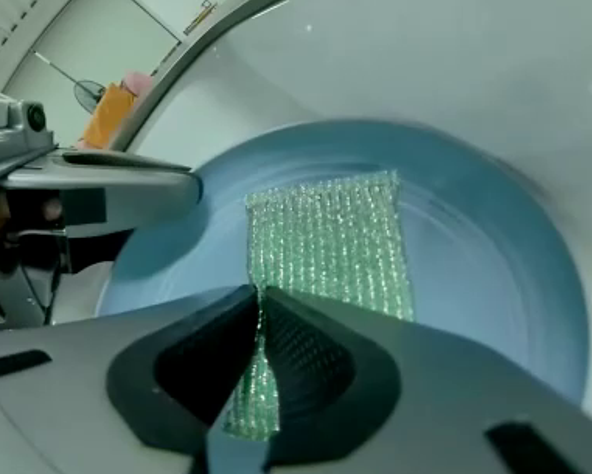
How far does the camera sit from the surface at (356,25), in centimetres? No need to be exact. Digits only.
9

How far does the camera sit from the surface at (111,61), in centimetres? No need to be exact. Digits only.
226

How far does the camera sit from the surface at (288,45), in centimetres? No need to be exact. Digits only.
12

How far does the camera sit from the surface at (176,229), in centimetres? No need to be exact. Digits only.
14

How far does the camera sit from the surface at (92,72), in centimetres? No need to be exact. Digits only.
218

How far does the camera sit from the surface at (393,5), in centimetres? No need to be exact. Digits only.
7

